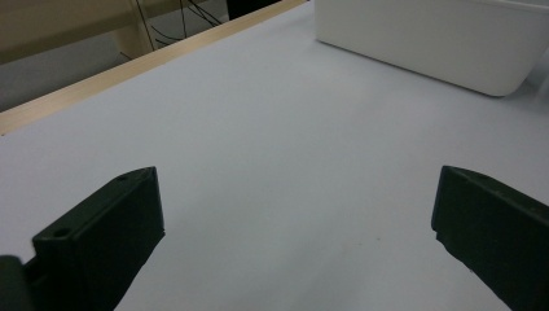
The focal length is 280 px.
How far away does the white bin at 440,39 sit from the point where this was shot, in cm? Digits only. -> 30.6
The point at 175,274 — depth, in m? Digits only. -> 0.186
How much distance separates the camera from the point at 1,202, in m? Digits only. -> 0.229
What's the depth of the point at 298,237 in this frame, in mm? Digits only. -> 203
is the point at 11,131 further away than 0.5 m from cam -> no
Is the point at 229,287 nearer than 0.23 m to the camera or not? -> yes
